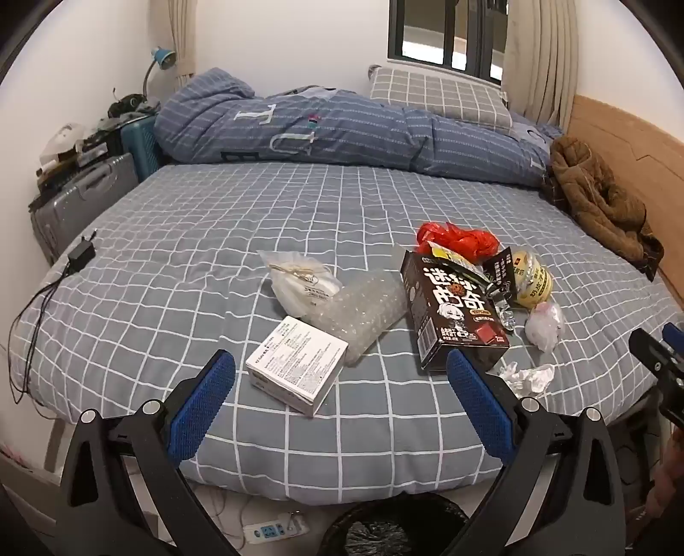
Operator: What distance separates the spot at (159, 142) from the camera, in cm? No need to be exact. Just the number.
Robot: 77
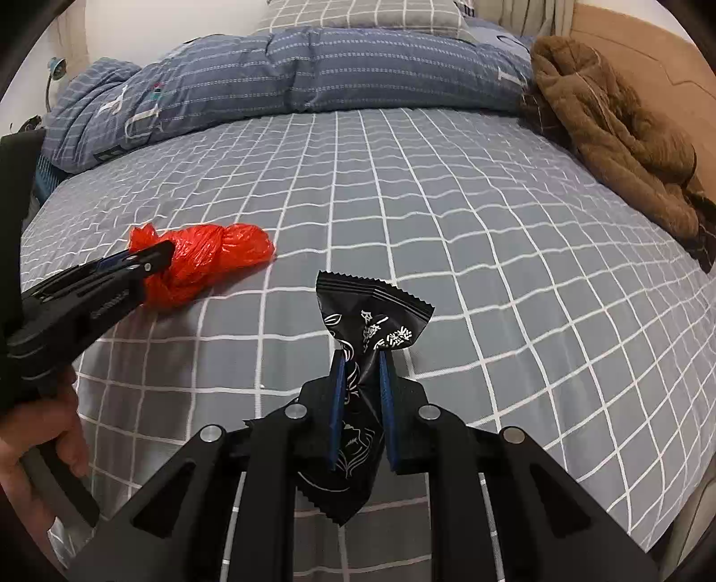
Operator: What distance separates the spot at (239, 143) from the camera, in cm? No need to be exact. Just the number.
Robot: 42
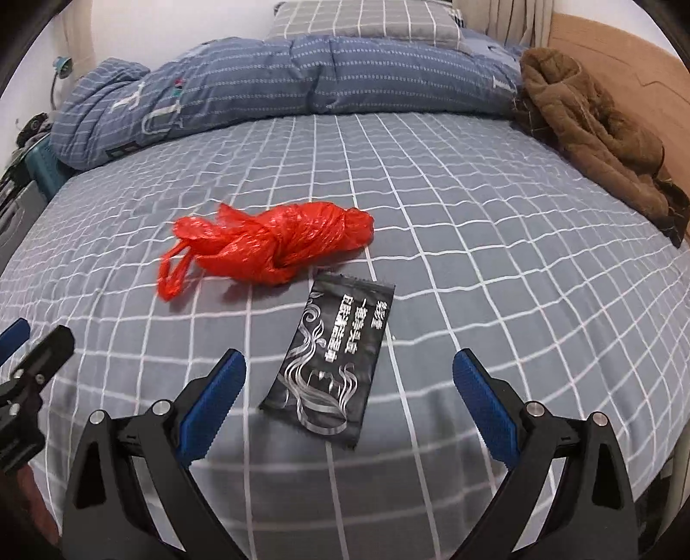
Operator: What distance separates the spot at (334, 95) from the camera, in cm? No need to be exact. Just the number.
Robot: 52
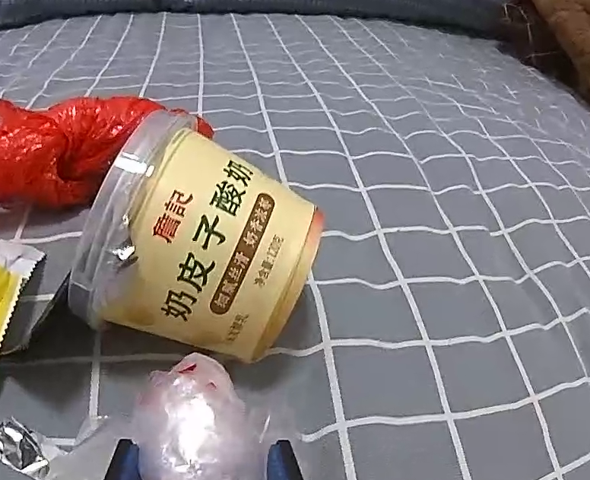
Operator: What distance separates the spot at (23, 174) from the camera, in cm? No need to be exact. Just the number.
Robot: 20
